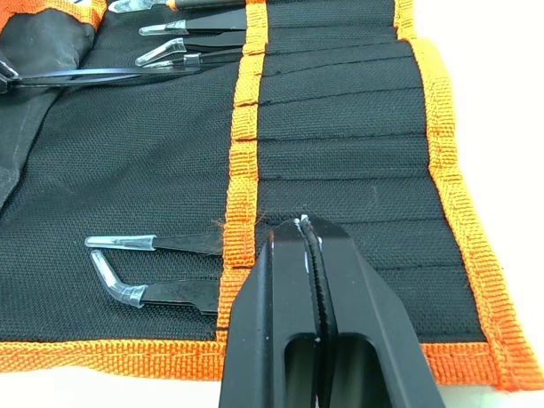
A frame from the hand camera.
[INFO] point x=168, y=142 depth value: 13.3 cm.
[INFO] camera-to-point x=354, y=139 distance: 12.0 cm.
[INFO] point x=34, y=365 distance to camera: 9.4 cm.
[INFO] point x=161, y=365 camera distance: 9.0 cm.
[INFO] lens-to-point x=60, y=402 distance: 8.9 cm.
